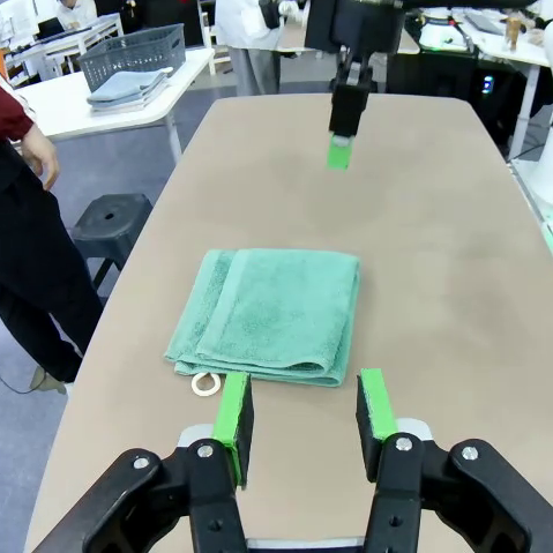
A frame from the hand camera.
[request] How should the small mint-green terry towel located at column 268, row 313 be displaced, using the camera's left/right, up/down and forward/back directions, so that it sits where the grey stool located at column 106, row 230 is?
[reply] Left 64.3 centimetres / up 21.9 centimetres / forward 86.3 centimetres.
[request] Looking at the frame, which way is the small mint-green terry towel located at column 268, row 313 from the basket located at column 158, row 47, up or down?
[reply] Down.
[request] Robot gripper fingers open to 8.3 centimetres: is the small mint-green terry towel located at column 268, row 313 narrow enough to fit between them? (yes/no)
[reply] No.
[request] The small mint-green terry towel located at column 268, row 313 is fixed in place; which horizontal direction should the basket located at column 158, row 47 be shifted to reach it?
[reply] Right.
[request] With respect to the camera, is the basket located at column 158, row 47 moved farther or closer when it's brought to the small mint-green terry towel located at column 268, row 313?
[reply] Closer.
